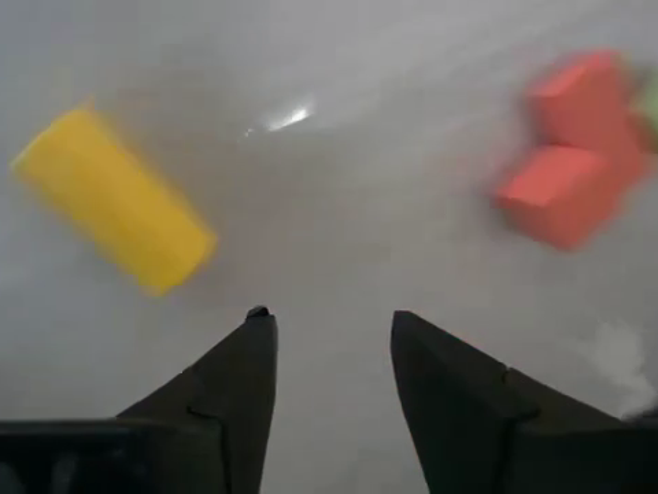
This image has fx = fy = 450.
Going by depth from the camera, is the surface at (x=439, y=292) the nearer one relative to the surface at (x=162, y=321)? Reply YES or NO.
Answer: NO
is the surface at (x=246, y=229) nearer to camera compared to the surface at (x=284, y=474)
Reply YES or NO.
Answer: YES
What's the distance between the surface at (x=439, y=292) and the surface at (x=284, y=474)? [metres] No need to be exact.
Answer: 0.12m
Tell me the distance between the surface at (x=162, y=321) and the surface at (x=246, y=229). [metres] No need to be exact.
Answer: 0.05m
Is the surface at (x=202, y=343) more distant from the camera than 0.096m? Reply YES or NO.
Answer: YES
need distance the surface at (x=202, y=343) to the surface at (x=303, y=286)
[metres] No need to be exact.
Answer: 0.05m
Give me the range from the camera to the surface at (x=618, y=150). [metres] No need to be exact.
Answer: 0.19m
What depth would a depth sensor at the camera report for the surface at (x=303, y=286)? [metres] No need to be exact.
Answer: 0.19m
